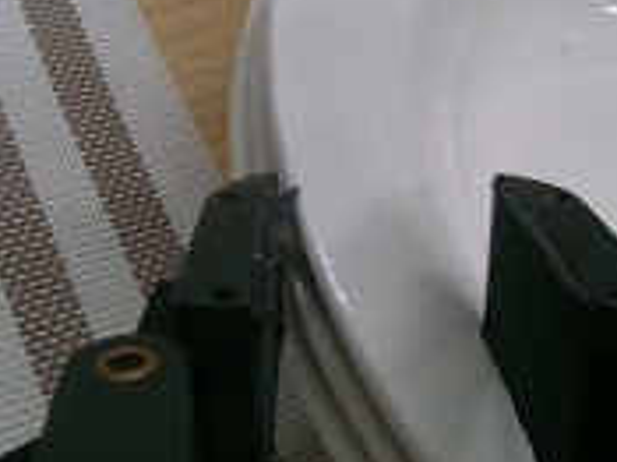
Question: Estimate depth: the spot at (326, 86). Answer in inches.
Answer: 4.1

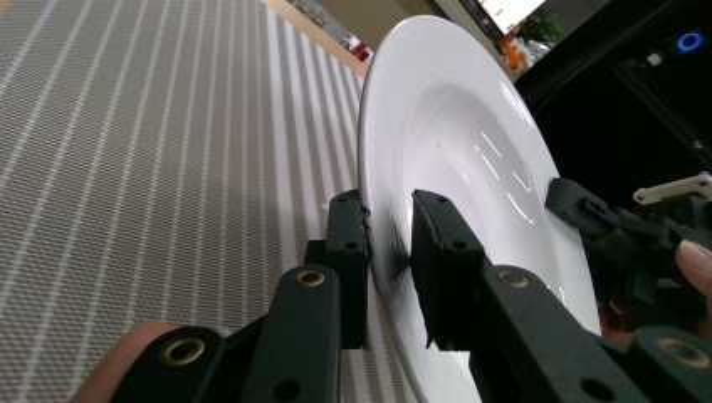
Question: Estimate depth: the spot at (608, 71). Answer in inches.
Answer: 55.5

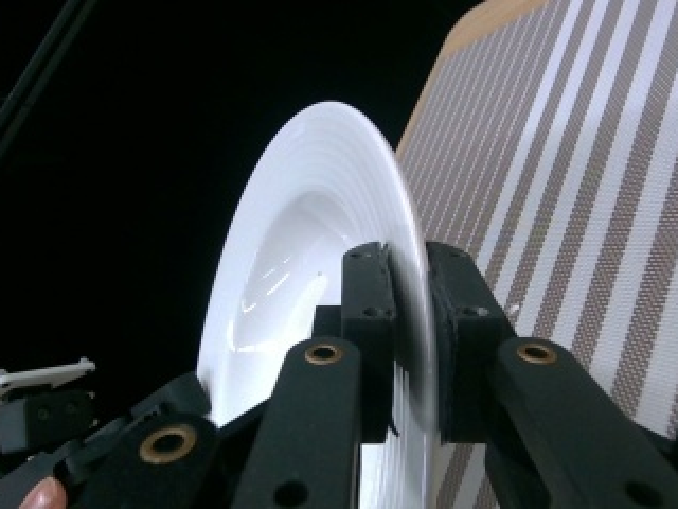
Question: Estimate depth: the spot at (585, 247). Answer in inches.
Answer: 8.5

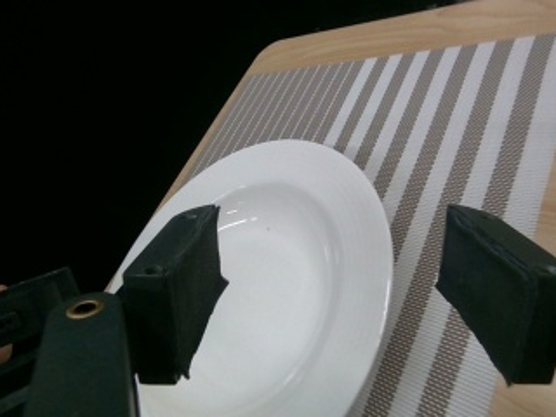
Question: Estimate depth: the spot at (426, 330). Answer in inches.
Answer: 6.8

